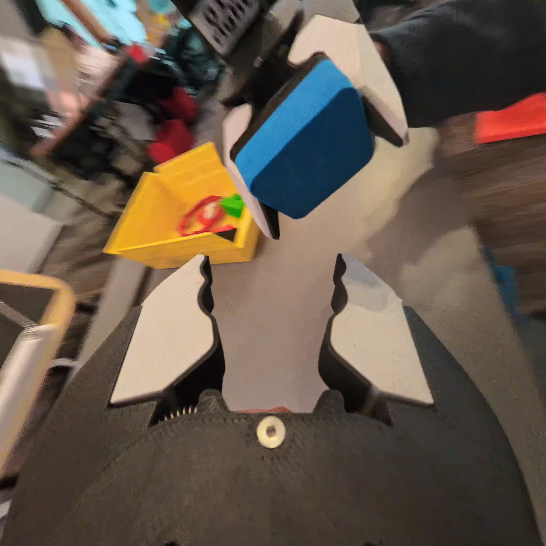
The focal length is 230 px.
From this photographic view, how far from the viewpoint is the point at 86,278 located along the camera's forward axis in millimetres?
2491

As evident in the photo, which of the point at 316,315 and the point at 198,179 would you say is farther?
the point at 198,179

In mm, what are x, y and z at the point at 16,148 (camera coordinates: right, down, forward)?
(-4042, -1966, 3604)

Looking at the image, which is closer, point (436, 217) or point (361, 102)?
point (361, 102)

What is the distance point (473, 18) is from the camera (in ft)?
0.594

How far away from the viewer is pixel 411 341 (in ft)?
0.242

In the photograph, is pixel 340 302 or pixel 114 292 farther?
pixel 114 292

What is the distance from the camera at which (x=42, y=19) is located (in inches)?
63.39

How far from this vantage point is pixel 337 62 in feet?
0.318

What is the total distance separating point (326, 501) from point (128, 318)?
0.257 ft

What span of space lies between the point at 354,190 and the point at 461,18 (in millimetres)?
182

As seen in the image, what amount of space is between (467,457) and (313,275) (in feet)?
0.886

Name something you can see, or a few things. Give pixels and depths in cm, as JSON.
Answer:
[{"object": "blue foam block", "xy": [304, 142], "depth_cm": 8.3}, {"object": "grey worktop", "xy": [295, 295], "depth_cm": 31.5}, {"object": "yellow bin", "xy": [153, 212], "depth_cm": 52.1}]

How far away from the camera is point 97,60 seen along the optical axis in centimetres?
215.6

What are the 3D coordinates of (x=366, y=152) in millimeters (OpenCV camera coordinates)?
(42, -54, 102)

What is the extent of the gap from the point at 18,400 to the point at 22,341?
0.059m

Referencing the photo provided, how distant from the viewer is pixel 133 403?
0.191ft

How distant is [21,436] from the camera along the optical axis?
5.823ft
